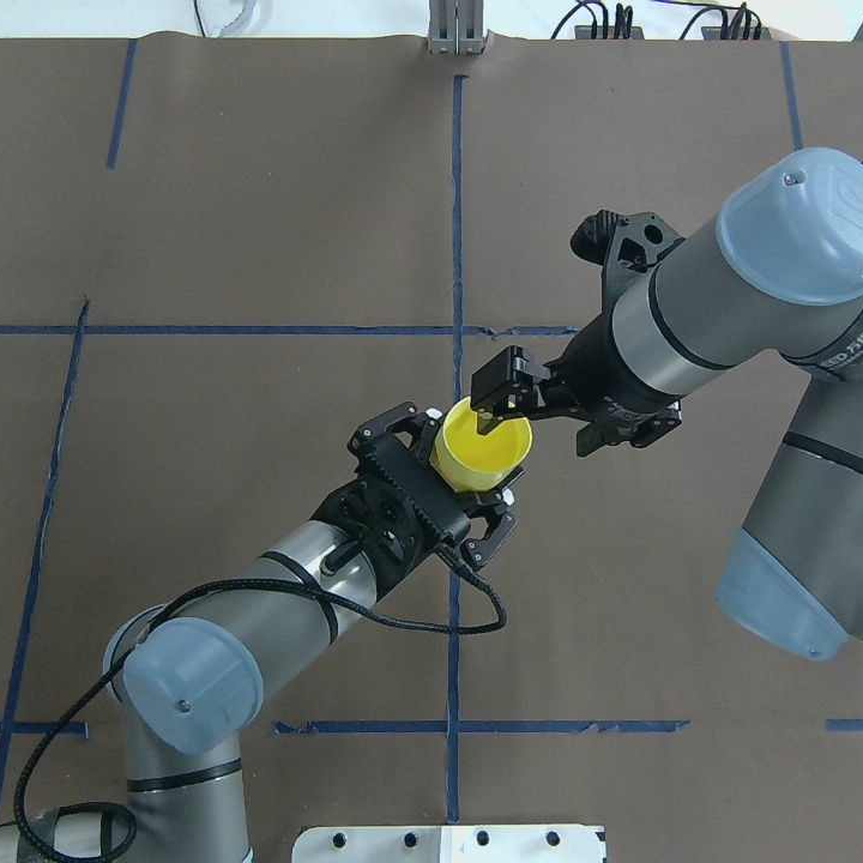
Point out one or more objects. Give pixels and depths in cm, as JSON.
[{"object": "aluminium frame post", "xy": [456, 26], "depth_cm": 99.2}]
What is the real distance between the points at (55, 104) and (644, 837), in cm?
101.8
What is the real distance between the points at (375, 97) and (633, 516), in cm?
58.7
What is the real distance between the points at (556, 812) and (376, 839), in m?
0.157
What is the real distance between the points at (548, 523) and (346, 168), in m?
0.476
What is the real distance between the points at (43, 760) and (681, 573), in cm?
60.5
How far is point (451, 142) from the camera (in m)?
0.983
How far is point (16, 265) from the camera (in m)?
0.926
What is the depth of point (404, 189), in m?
0.963
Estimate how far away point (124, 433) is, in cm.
85.3
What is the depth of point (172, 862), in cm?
53.4
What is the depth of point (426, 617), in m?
0.790
